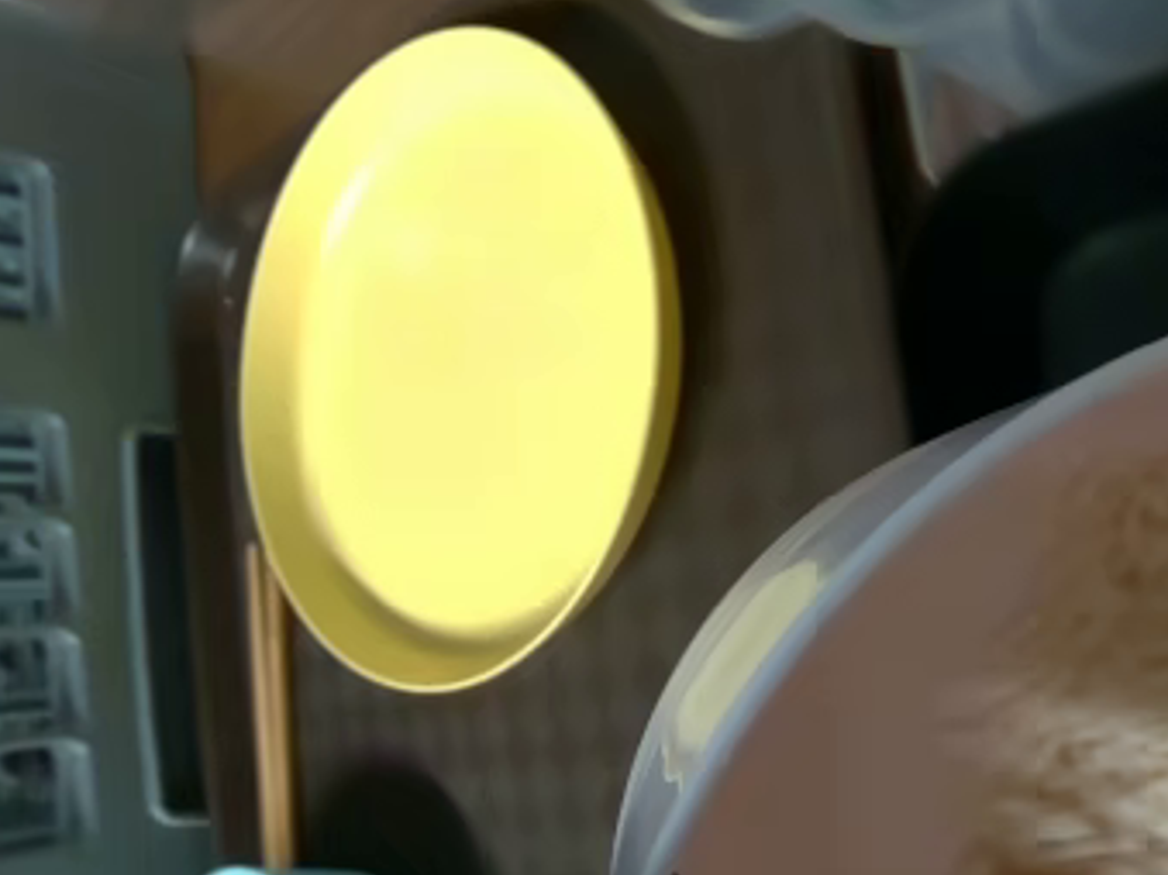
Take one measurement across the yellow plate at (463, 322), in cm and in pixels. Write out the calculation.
Actual size ≈ 17.8 cm
Edges: (459, 29), (459, 687)
Size in pixels = 687 - 29 = 658 px
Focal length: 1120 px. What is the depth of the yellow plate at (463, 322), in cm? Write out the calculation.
Distance = focal length * actual size / size in pixels = 1120 * 17.8 / 658 = 30.3 cm
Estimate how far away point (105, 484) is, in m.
0.411
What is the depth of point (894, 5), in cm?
22.9
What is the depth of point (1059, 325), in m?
0.211
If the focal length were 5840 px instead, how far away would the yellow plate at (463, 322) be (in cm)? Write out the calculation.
Distance = focal length * actual size / size in pixels = 5840 * 17.8 / 658 = 158.0 cm
